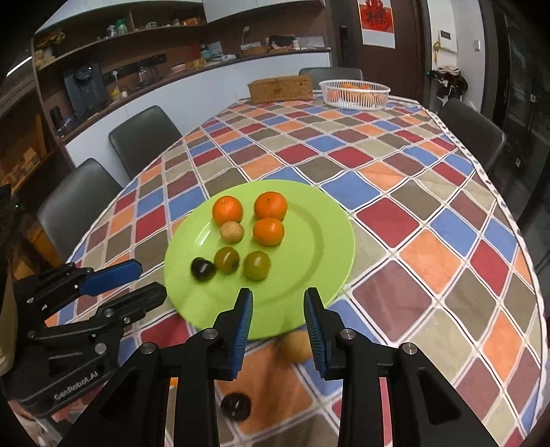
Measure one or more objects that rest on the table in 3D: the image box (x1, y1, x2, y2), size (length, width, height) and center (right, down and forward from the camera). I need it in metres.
1. tan round fruit: [220, 221, 244, 243]; [0.027, 0.016, 0.028]; [-0.047, 0.015, 0.239] m

